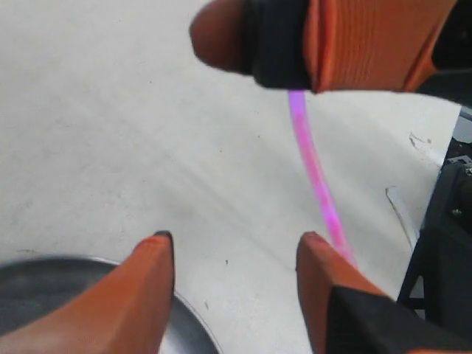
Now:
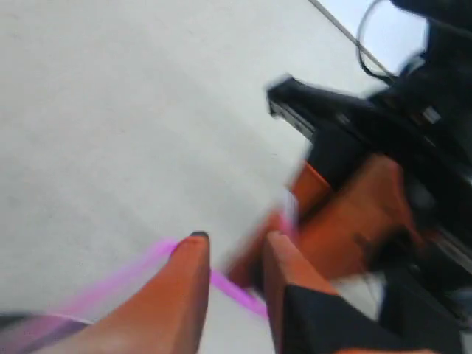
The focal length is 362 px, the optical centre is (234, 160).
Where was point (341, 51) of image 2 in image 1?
out of view
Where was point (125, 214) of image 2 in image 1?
[152, 162]
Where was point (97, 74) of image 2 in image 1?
[116, 19]
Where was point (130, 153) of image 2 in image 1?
[154, 100]
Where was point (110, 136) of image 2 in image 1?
[134, 84]
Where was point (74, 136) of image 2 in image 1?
[97, 84]
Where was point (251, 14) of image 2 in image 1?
out of view
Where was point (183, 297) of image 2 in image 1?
on the gripper
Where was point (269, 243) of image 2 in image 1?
on the gripper
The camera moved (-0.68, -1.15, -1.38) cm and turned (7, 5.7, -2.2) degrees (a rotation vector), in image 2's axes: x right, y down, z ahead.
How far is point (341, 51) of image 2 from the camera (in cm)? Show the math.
Same point in image 1: out of view, so can't triangulate
Depth by eye ≈ 65.5 cm
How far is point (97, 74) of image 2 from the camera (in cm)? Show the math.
Same point in image 1: (116, 19)
Lens distortion: small
Corrected for the turn = (116, 19) rotated by (-7, -5.7, 2.2) degrees = (85, 59)
Shift in y = 59 − 74 = -15 px
Pixels from centre = 59 − 160 = -101 px
Depth = (focal length × move down − pixels from centre × move ahead) ÷ shift = (362 × (-1.15) − (-101) × (-1.38)) ÷ (-15) = (-416.3 − 139.38) ÷ (-15) = -555.68 ÷ (-15) = 37.0 cm
